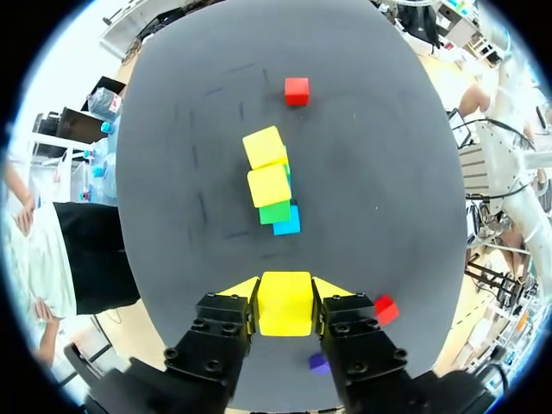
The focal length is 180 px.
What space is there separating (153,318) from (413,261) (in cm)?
51.2

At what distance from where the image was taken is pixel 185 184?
0.244m

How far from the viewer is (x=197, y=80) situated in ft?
0.770

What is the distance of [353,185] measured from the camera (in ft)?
0.757

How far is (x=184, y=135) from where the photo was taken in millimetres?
241

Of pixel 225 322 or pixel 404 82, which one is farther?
pixel 404 82

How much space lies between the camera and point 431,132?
21.7 centimetres

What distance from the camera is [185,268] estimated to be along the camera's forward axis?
250 millimetres

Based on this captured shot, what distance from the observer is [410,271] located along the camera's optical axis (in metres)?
0.231

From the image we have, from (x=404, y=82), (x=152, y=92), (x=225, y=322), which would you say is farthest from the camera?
(x=152, y=92)

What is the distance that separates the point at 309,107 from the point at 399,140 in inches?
5.78

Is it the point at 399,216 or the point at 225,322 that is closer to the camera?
the point at 225,322

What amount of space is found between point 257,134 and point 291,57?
21.0cm

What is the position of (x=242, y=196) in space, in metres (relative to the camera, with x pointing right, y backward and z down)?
(-0.056, -0.240, -0.020)

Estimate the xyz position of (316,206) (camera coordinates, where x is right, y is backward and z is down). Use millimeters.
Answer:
(41, -235, -5)

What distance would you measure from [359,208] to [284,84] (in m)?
0.215

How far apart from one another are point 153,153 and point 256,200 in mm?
246

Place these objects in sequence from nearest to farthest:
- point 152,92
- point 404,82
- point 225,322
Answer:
point 225,322 < point 404,82 < point 152,92

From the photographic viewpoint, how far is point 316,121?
229mm

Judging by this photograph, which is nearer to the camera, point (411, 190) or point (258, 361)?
point (411, 190)

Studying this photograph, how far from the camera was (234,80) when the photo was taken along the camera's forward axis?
23.2cm

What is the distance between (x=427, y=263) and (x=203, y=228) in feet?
1.204

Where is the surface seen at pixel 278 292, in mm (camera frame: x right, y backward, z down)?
(-4, -95, 46)
